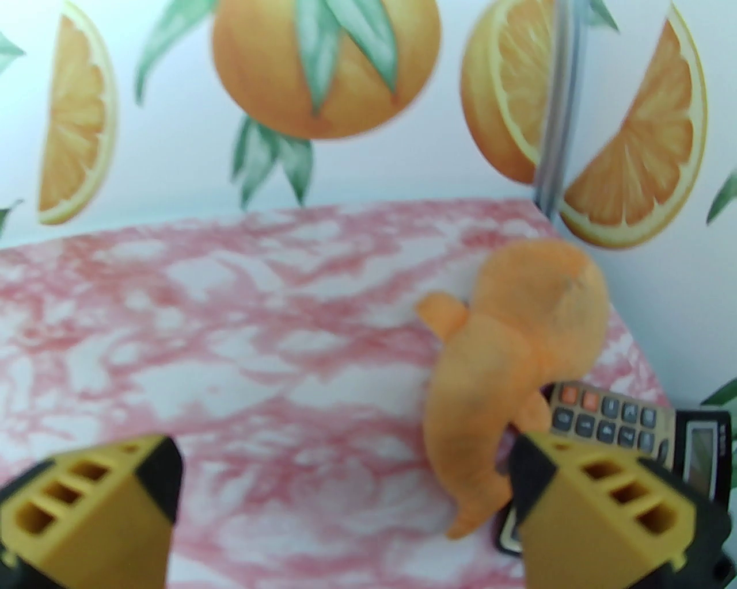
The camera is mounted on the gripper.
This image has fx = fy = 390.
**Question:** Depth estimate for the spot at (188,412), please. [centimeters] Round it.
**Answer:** approximately 26 centimeters

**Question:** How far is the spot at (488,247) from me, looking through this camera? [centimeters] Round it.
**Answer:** approximately 40 centimeters

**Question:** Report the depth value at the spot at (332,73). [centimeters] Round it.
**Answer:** approximately 40 centimeters

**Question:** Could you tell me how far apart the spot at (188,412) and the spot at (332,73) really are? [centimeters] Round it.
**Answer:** approximately 38 centimeters

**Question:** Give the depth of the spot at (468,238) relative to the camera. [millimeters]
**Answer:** approximately 417 millimeters

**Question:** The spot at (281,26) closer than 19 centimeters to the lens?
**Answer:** nope

